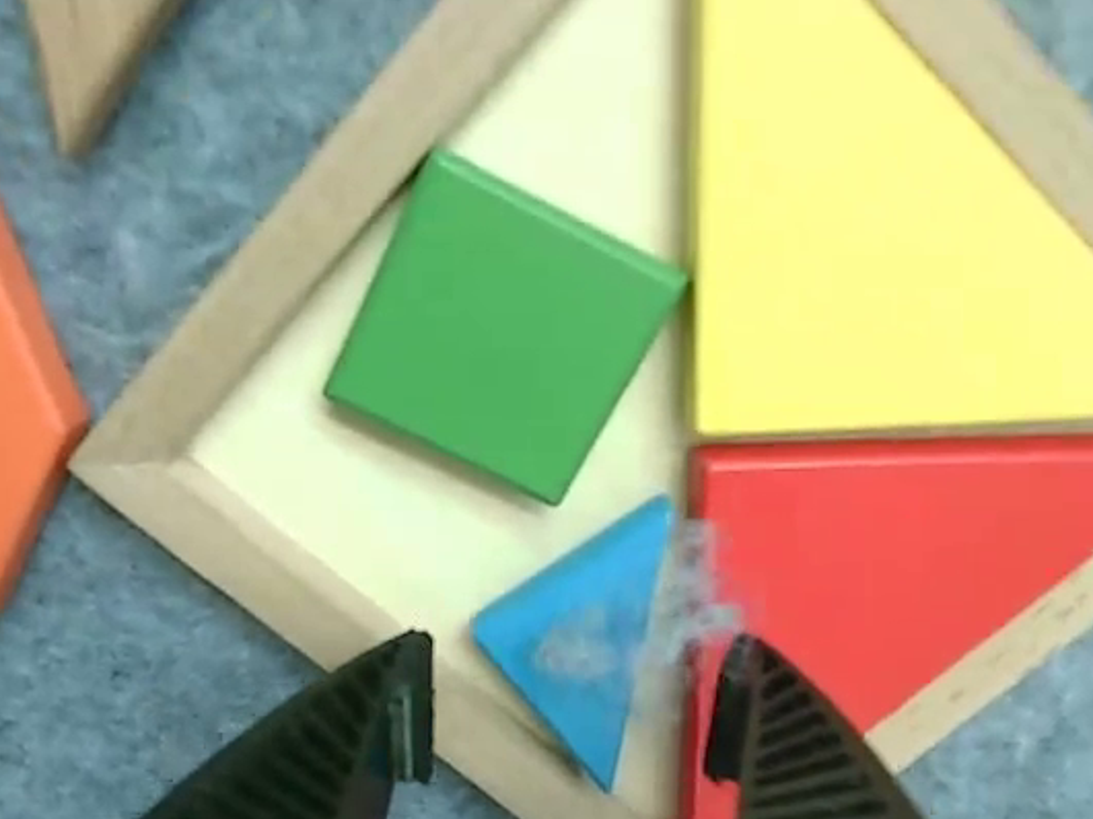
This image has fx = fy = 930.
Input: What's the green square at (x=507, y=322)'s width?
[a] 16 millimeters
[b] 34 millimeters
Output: b
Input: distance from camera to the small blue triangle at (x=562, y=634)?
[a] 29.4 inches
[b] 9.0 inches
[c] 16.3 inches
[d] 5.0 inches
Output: d
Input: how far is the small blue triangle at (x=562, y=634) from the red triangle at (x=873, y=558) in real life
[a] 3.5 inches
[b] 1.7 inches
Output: b
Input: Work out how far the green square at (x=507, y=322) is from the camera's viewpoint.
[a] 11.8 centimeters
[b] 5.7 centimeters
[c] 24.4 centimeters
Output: a
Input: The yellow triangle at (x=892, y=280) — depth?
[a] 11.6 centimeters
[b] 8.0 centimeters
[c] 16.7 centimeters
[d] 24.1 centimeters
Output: a
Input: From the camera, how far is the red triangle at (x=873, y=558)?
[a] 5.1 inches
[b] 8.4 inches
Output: a
